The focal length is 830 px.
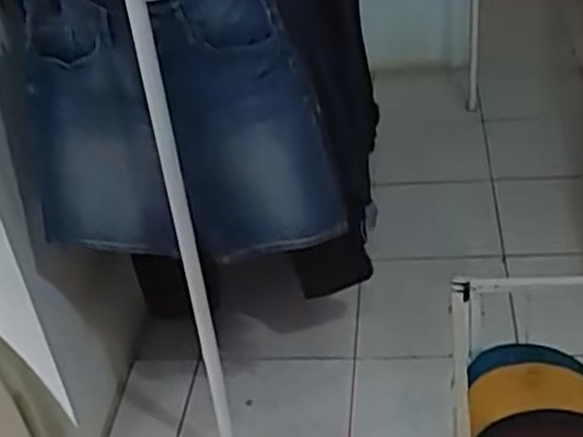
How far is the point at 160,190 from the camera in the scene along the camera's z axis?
4.700ft

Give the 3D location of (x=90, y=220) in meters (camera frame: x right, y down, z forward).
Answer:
(-0.357, 0.004, 1.481)

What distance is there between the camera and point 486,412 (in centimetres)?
116.8

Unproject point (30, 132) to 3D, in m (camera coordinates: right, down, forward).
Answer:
(-0.444, -0.146, 1.419)

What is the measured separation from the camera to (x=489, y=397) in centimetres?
116.6

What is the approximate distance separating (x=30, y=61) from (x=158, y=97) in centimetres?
22.2

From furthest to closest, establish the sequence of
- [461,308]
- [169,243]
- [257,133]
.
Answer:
[169,243] > [257,133] > [461,308]

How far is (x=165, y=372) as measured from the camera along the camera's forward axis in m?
2.101

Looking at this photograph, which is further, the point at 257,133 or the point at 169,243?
the point at 169,243

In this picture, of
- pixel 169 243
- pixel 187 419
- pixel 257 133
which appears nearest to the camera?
pixel 257 133

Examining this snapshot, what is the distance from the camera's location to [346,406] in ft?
6.423

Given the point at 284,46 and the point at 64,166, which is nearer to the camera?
the point at 284,46

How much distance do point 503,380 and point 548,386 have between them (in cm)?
6.4

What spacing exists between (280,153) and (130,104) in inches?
10.03

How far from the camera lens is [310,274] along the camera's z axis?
1.822 metres

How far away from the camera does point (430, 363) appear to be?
77.97 inches

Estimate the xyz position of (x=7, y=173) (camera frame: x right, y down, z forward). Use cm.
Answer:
(-48.7, -7.7, 142.6)

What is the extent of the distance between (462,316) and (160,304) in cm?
97.7

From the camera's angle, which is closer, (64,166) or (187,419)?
(64,166)

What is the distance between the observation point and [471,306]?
1231 mm

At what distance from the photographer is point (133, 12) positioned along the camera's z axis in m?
1.237

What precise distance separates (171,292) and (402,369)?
1.900 ft

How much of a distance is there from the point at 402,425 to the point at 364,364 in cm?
20.2
